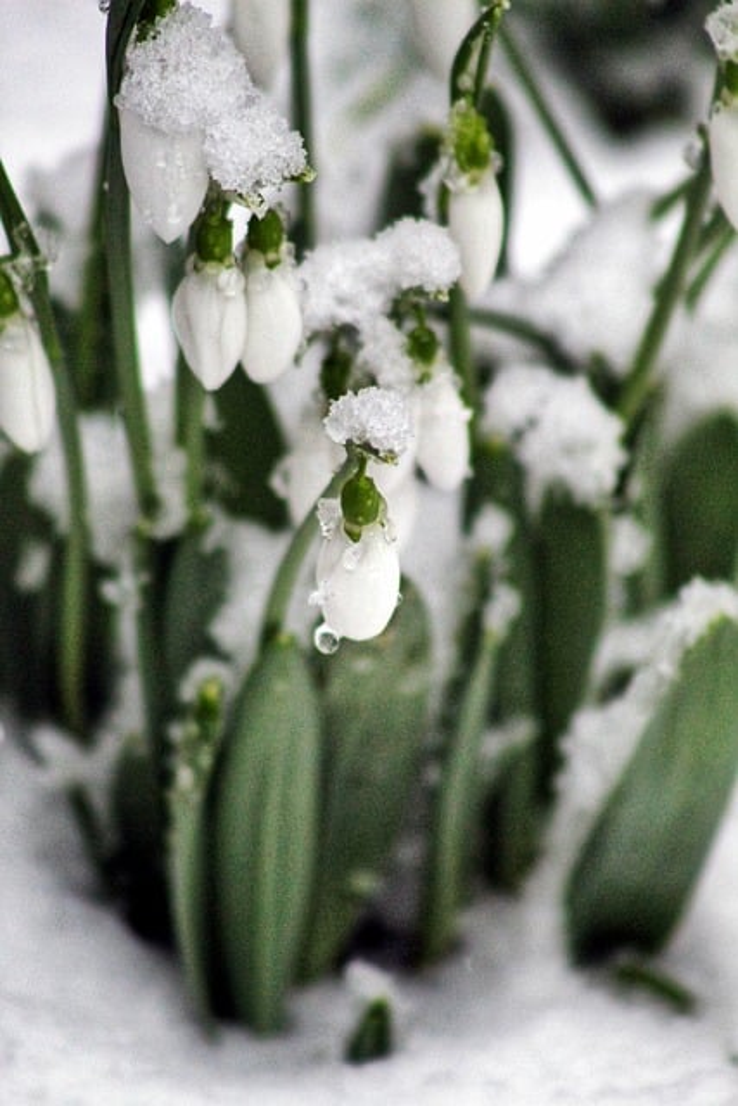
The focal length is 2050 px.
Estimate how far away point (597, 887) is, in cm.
39.6
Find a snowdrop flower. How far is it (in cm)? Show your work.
Position in the image: (355, 579)
Edges: (334, 502), (356, 640)
Span in pixels = √((356 − 334)² + (640 − 502)²) = 140 px
True span ≈ 2.0 cm
Depth = focal length × true span / span in pixels = 2050 × 2.0 / 140 = 29.3 cm
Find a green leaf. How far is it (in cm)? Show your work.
Position in the image: (365, 769)
Edges: (320, 973), (407, 586)
Span in pixels = √((407 − 320)² + (973 − 586)²) = 397 px
True span ≈ 7.5 cm
Depth = focal length × true span / span in pixels = 2050 × 7.5 / 397 = 38.7 cm
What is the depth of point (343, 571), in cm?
29.5
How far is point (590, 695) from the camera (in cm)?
42.0
